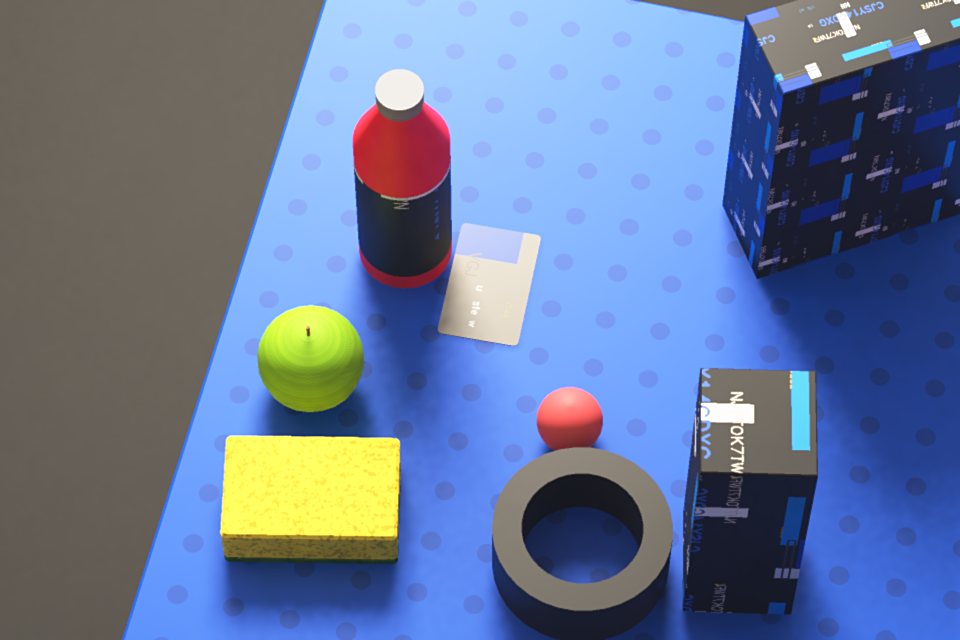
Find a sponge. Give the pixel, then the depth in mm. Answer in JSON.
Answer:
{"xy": [311, 500], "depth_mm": 2113}

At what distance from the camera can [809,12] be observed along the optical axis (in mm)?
2068

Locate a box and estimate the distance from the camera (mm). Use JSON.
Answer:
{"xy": [749, 489], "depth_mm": 1964}

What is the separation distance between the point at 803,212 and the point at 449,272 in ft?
0.788

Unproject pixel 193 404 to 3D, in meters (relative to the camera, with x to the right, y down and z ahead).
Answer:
(-0.246, 0.072, 2.887)

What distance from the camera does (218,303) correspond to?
115.59 inches

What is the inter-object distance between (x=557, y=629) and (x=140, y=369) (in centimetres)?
89.1

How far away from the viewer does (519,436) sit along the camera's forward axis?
2.178m

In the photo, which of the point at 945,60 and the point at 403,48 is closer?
the point at 945,60

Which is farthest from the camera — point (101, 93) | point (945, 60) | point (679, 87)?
point (101, 93)

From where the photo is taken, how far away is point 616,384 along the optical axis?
86.48 inches

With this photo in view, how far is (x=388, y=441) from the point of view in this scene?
2.133 meters

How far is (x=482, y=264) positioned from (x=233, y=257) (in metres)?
0.751

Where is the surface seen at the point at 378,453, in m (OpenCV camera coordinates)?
(-0.064, 0.084, 2.129)

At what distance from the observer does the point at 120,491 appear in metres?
2.847

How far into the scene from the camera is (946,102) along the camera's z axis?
6.956 ft

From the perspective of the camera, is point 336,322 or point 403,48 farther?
point 403,48

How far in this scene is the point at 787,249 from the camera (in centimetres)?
221.4

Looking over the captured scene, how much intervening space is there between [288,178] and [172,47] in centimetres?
82.2
